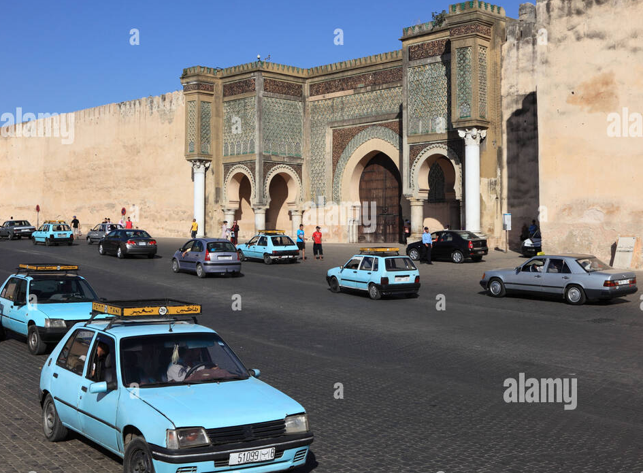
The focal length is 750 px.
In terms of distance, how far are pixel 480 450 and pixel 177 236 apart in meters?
44.6

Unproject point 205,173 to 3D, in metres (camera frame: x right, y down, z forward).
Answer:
(-7.08, -3.83, 46.11)

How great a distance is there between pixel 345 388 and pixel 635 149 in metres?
19.1

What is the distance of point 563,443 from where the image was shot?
738 centimetres

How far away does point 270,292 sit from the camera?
2162 cm

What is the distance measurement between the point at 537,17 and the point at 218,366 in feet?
83.0

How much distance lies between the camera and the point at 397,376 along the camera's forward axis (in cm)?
1068

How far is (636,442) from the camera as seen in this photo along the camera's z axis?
7.38 m

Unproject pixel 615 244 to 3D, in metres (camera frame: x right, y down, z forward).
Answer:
(10.29, 0.29, 25.96)

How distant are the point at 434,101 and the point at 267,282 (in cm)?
1491

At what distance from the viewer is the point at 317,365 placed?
37.5 feet

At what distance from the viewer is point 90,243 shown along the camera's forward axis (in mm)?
43646

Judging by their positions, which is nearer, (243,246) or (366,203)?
(243,246)

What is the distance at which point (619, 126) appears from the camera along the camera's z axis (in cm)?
2564

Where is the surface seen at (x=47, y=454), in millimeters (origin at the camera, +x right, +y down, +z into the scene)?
(-2588, 2063, 7104)

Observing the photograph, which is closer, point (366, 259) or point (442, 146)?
point (366, 259)

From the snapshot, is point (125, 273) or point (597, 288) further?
point (125, 273)

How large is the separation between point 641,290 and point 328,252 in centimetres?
1739

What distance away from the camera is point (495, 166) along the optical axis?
32.9 m

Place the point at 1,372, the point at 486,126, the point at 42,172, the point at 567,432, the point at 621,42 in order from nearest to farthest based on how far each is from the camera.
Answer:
the point at 567,432 → the point at 1,372 → the point at 621,42 → the point at 486,126 → the point at 42,172

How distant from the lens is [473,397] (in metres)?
9.38

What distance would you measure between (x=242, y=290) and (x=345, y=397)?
13.0 meters

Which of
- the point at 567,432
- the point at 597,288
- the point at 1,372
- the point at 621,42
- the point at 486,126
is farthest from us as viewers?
the point at 486,126
